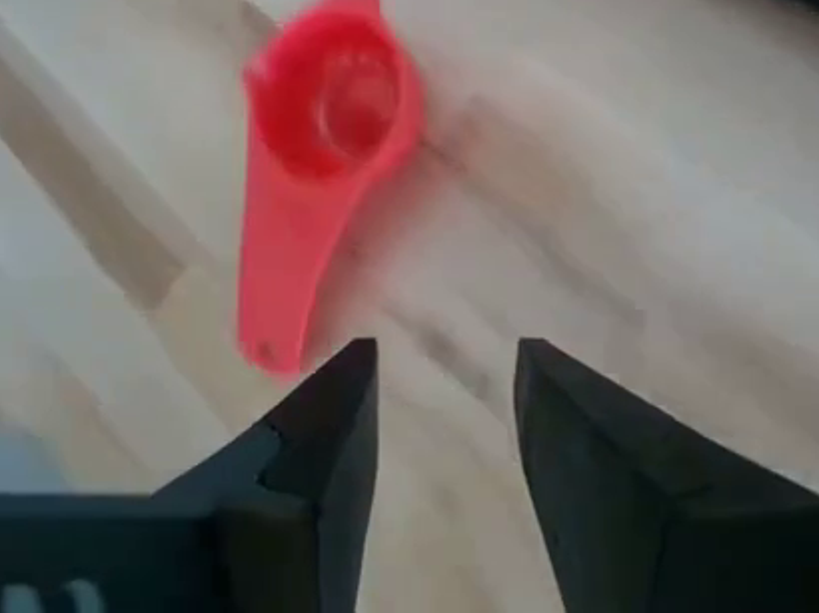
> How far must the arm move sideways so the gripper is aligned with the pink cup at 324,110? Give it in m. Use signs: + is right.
-0.034
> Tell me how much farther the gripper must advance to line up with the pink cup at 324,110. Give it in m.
0.148
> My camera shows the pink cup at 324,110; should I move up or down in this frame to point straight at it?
up
